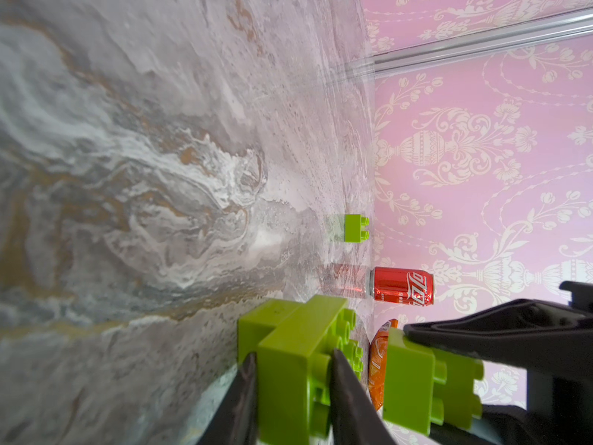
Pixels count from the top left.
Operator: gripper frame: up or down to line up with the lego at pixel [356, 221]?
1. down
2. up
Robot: 1
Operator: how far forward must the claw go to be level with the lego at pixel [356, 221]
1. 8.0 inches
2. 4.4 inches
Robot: 1
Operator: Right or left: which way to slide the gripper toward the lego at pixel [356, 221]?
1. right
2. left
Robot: 1
